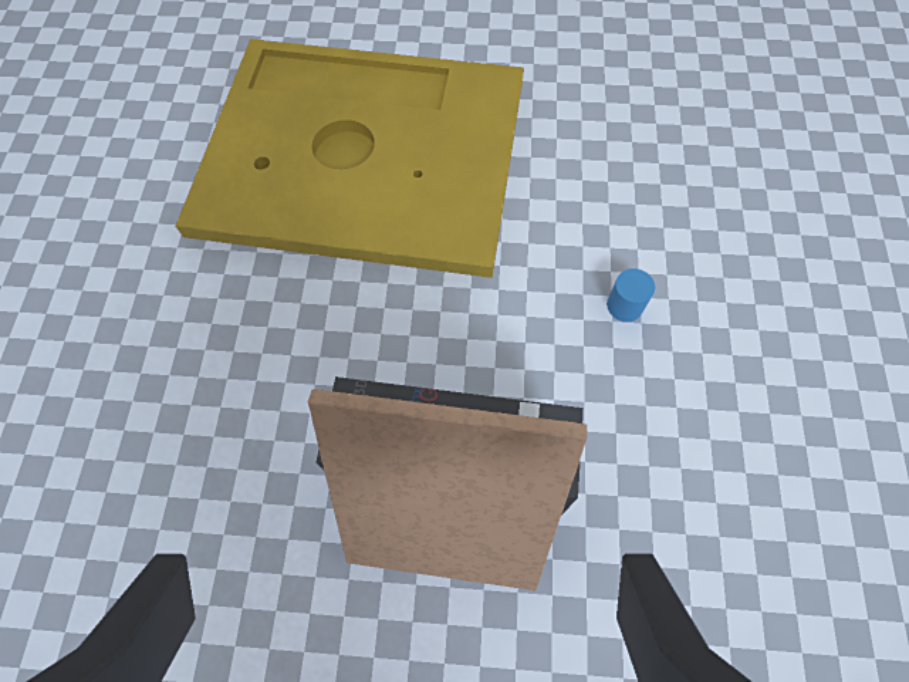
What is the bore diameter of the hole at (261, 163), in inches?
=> 0.4 inches
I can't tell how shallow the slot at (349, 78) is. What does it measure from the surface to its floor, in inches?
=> 0.2 inches
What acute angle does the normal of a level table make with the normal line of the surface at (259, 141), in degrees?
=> 0 degrees
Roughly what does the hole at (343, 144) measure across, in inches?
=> 1.5 inches
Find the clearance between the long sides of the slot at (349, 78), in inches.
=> 1.4 inches
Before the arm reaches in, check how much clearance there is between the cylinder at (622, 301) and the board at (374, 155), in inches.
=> 2.6 inches
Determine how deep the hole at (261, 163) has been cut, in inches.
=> 0.3 inches
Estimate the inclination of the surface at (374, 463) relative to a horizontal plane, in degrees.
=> 71 degrees
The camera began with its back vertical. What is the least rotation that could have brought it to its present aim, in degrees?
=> 66 degrees
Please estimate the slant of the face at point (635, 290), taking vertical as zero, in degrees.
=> 90 degrees
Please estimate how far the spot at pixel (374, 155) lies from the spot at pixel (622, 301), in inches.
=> 6.7 inches
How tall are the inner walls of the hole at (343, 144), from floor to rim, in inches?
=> 0.4 inches
